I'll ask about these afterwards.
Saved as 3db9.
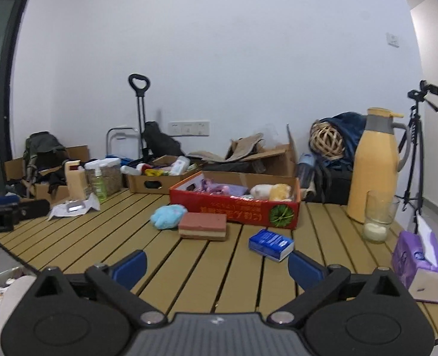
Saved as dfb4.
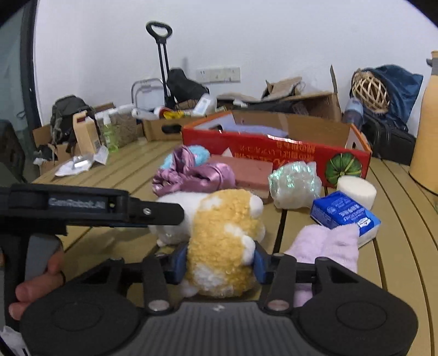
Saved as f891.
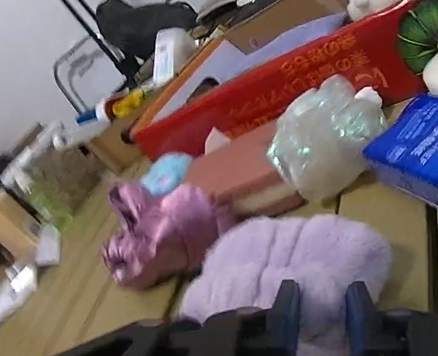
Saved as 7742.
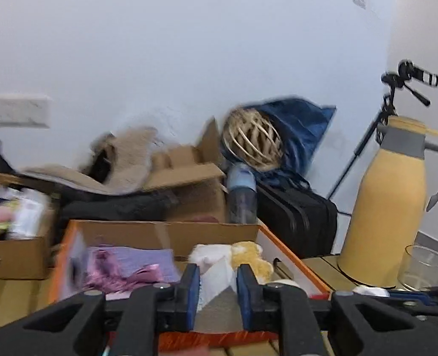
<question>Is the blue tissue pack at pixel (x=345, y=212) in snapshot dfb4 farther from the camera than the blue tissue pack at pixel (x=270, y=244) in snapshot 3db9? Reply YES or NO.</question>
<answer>NO</answer>
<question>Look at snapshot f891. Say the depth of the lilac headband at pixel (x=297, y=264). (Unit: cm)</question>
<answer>approximately 16.0 centimeters</answer>
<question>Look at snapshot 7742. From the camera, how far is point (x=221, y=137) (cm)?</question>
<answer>approximately 105.7 centimeters</answer>
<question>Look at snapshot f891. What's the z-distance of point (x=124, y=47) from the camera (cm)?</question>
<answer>approximately 99.6 centimeters</answer>
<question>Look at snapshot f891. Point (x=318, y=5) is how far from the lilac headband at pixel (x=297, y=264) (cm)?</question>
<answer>approximately 41.0 centimeters</answer>
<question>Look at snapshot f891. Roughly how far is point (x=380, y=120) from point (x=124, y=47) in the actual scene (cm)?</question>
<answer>approximately 86.6 centimeters</answer>
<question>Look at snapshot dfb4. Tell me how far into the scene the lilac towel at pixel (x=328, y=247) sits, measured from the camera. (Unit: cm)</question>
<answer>approximately 12.9 centimeters</answer>
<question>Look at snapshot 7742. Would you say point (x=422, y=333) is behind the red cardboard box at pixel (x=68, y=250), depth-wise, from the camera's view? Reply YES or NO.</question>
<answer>NO</answer>
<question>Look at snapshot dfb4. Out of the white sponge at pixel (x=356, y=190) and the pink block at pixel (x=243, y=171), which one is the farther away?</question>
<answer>the pink block</answer>
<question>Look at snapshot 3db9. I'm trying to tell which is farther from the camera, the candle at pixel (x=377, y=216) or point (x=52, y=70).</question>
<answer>point (x=52, y=70)</answer>
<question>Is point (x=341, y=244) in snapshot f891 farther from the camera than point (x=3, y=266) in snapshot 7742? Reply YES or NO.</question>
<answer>NO</answer>
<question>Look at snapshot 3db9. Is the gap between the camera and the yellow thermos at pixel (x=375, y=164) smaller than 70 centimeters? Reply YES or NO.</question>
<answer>YES</answer>
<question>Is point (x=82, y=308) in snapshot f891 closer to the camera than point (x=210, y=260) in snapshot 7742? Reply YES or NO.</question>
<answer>YES</answer>
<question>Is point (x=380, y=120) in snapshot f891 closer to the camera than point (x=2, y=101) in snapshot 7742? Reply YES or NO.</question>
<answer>YES</answer>
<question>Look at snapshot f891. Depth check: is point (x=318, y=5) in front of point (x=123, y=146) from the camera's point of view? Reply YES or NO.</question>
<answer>YES</answer>
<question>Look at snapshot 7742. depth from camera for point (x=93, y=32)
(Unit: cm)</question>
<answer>approximately 85.2 centimeters</answer>
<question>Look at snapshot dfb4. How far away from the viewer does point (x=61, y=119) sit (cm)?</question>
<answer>approximately 106.9 centimeters</answer>
